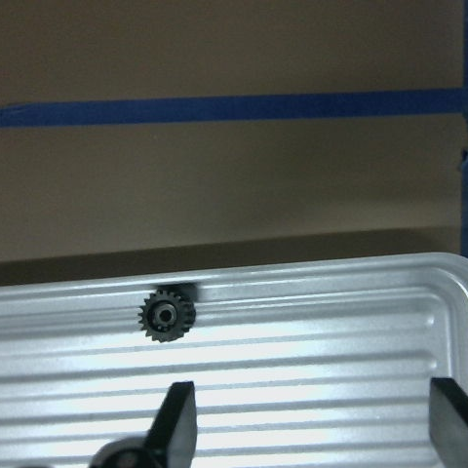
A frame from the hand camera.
open gripper how much for the gear @ <168, 316>? Use millimetres.
Answer: 21 mm
